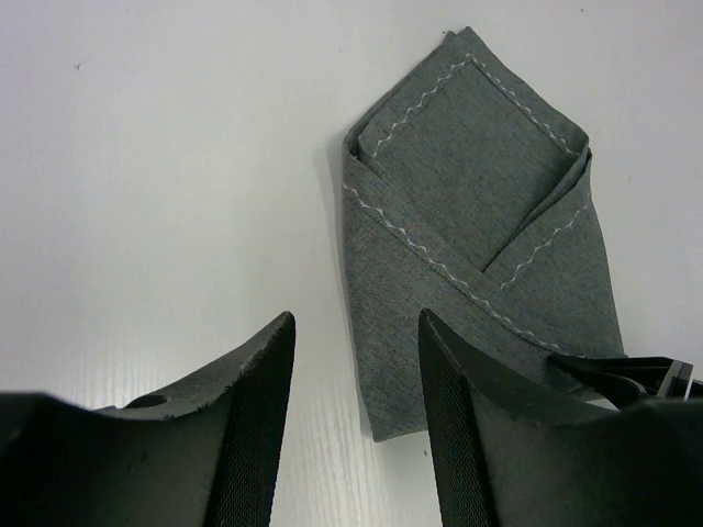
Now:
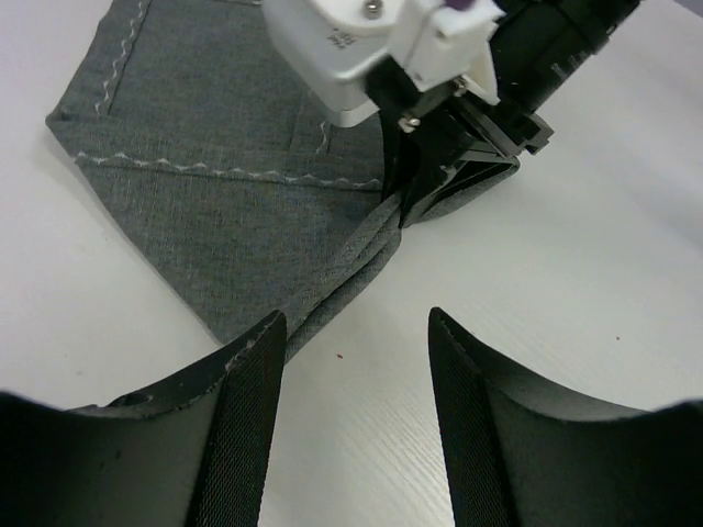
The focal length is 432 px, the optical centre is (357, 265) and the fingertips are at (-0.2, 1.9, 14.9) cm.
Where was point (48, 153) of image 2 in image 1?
[326, 161]
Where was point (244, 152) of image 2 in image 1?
[455, 254]
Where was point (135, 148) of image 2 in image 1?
[391, 211]
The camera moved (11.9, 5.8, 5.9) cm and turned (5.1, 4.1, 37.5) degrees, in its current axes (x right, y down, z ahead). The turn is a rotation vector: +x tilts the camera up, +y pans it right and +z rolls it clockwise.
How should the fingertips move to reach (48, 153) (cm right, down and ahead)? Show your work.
Match in image 1: (326, 161)
Lens distortion: small
Corrected for the turn = (326, 161) rotated by (-5.1, -4.1, -37.5) degrees = (253, 247)
Shift in x = 253 - 48 = 205 px
Pixels from centre = 253 - 357 = -104 px
Depth = (focal length · move right - pixels from centre · move ahead) / shift = (432 · 11.9 - (-104) · 5.9) / 205 = (5140.8 - (-613.6)) / 205 = 5754.4 / 205 = 28.1 cm
Right of the camera ≈ -20.4 cm
Down from the camera ≈ -7.4 cm
Offset = (right, down, depth) - fingertips = (-20.4, -7.4, 28.1) - (-0.2, 1.9, 14.9) = (-20.2, -9.3, 13.2) cm
Between the fingers? no
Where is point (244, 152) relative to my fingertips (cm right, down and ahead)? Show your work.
Match in image 1: (455, 254)
Lens distortion: small
Corrected for the turn = (455, 254) rotated by (-5.1, -4.1, -37.5) degrees = (410, 243)
Shift in x = 410 - 244 = 166 px
Pixels from centre = 410 - 357 = 53 px
Depth = (focal length · move right - pixels from centre · move ahead) / shift = (432 · 11.9 - 53 · 5.9) / 166 = (5140.8 - 312.7) / 166 = 4828.1 / 166 = 29.1 cm
Right of the camera = (x - centre x) · depth / focal length = (244 - 357) · 29.1 / 432 = -7.6 cm
Down from the camera = (y - centre y) · depth / focal length = (152 - 265) · 29.1 / 432 = -7.6 cm
Offset = (right, down, depth) - fingertips = (-7.6, -7.6, 29.1) - (-0.2, 1.9, 14.9) = (-7.4, -9.5, 14.2) cm
Between the fingers? no
